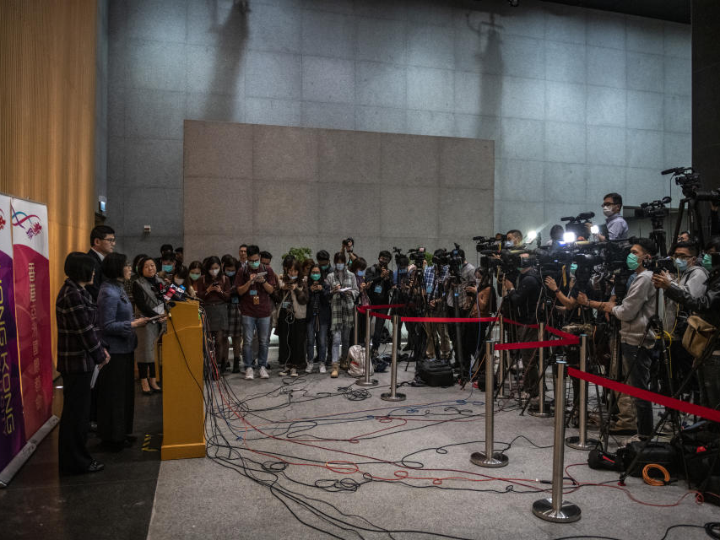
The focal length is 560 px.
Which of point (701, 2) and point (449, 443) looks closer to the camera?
point (449, 443)

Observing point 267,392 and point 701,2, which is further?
point 701,2

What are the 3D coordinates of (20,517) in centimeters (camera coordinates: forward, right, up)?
(320, -192, -140)

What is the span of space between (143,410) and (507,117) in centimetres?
1091

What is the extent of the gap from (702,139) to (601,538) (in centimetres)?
753

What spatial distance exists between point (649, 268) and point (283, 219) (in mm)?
6595

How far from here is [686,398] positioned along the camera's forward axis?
17.5 ft

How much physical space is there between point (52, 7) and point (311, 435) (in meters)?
5.66

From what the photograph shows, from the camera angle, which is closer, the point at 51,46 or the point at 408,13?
the point at 51,46

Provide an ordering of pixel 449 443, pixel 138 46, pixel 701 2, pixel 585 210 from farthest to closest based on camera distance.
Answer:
pixel 585 210 → pixel 138 46 → pixel 701 2 → pixel 449 443

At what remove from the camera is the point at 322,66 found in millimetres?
12282

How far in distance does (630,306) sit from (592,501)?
5.29 feet

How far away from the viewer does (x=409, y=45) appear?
12.8 meters

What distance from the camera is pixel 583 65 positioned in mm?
13973

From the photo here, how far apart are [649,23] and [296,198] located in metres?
10.9

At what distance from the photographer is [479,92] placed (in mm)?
13272

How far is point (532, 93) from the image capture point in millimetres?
13622

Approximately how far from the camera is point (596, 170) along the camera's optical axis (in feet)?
45.9

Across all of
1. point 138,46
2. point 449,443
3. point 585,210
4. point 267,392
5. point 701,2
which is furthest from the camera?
point 585,210

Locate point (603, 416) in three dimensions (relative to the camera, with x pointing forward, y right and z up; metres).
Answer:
(5.25, 2.27, -1.37)

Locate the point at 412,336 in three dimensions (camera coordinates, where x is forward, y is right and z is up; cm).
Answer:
(848, 79, -100)

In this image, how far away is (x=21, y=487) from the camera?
3.62 metres

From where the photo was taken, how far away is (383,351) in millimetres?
8797
